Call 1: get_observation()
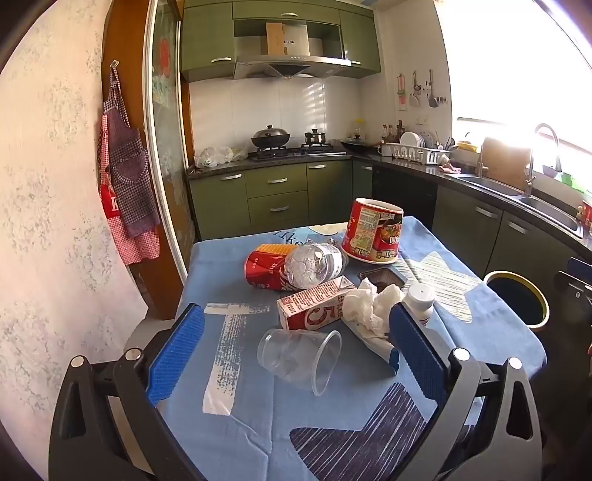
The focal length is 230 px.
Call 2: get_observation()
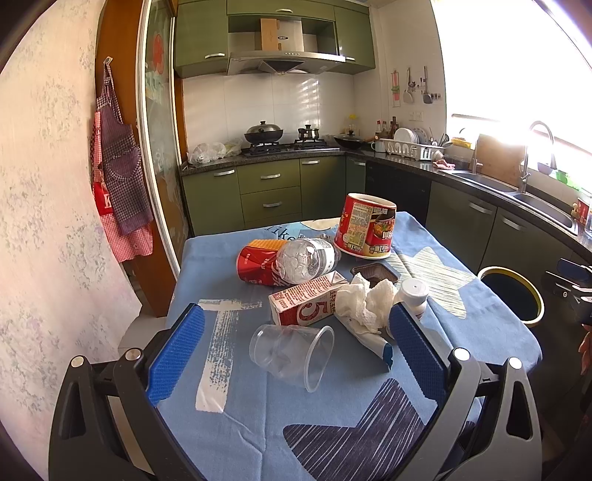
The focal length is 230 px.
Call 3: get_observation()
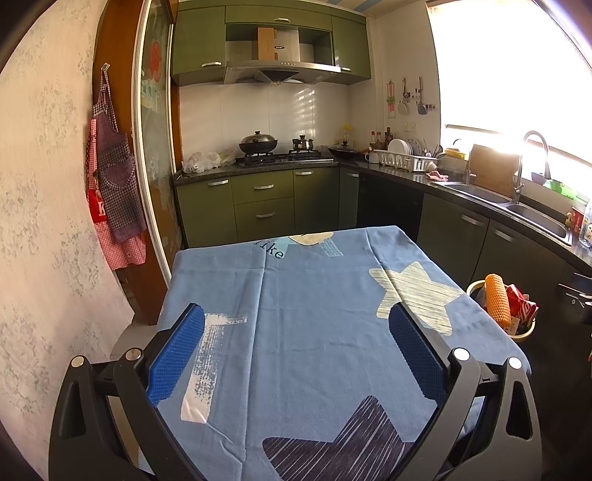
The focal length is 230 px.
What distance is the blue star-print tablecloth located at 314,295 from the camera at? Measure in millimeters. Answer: 414
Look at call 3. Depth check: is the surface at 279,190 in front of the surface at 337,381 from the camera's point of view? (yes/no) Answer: no
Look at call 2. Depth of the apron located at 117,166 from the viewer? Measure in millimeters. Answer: 750
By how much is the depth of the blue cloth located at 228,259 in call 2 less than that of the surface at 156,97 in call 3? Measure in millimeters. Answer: 493
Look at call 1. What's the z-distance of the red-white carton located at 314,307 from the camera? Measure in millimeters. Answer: 296
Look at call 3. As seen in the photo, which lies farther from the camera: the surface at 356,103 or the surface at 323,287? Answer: surface at 356,103
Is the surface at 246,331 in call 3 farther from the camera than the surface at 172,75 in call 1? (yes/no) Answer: no
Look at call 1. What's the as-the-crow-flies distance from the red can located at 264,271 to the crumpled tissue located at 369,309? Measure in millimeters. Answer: 186
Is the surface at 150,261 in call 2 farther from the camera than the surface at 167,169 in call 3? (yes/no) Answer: no
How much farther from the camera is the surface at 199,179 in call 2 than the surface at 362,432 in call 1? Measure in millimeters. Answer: 1267
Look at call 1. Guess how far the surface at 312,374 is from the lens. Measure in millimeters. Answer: 201
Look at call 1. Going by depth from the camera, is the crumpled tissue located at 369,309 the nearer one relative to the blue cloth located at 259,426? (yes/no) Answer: no
